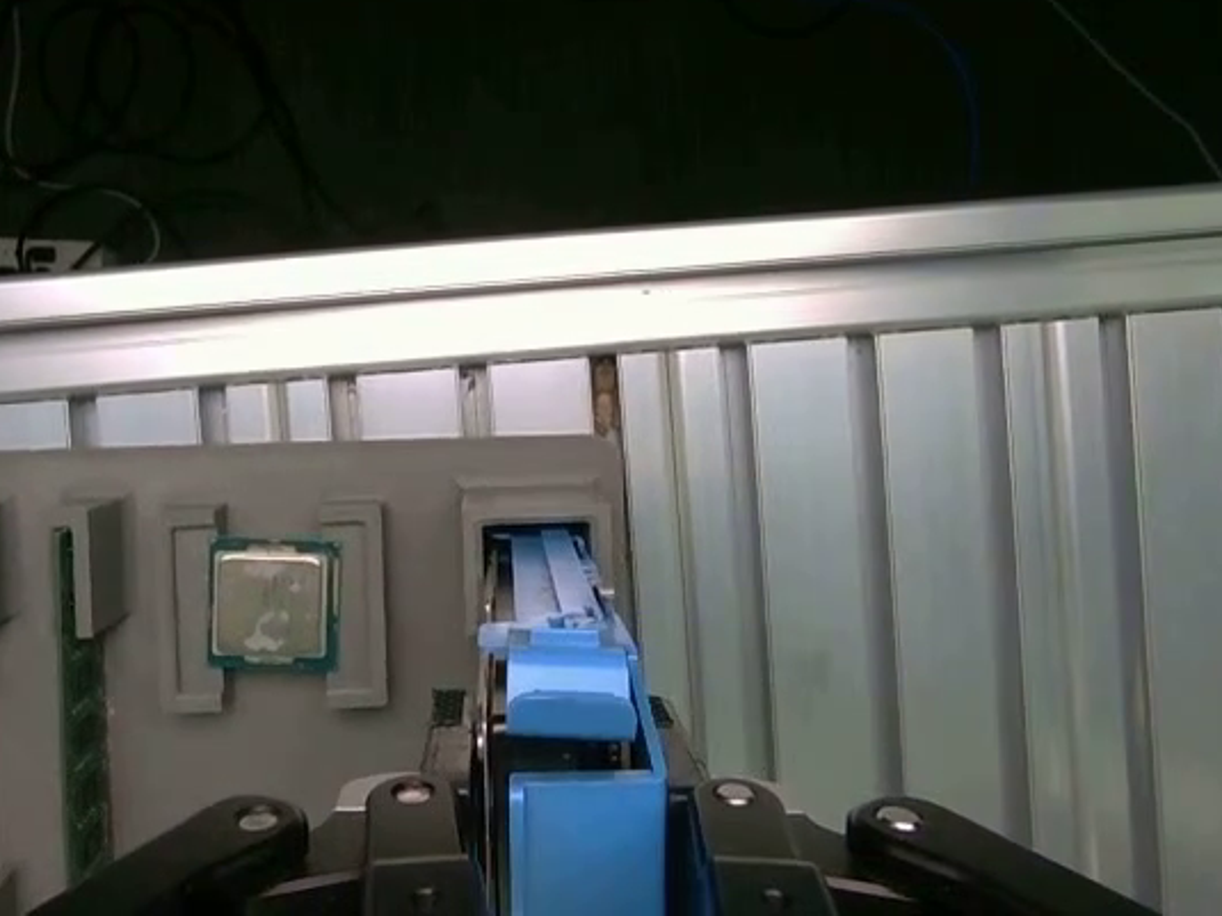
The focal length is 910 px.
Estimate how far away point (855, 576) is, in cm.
28.2
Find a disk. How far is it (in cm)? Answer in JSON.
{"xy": [572, 700], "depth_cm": 12.9}
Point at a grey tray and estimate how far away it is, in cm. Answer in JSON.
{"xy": [391, 469], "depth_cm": 26.8}
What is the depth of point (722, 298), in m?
0.280
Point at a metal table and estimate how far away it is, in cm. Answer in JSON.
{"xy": [871, 508], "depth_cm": 28.2}
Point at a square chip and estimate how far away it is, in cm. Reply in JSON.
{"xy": [272, 606], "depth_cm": 25.7}
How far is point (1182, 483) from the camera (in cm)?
28.4
